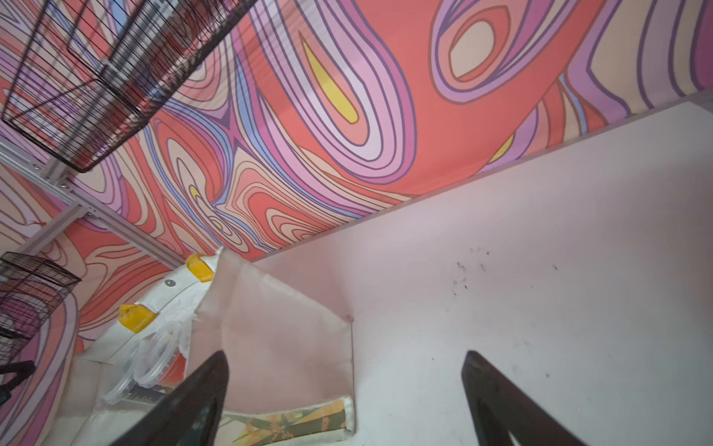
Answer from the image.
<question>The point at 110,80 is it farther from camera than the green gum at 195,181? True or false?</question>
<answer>Green gum not visible.</answer>
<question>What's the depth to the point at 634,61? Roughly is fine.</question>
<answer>33 cm.</answer>
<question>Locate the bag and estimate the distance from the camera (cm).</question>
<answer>270,328, 29 cm</answer>
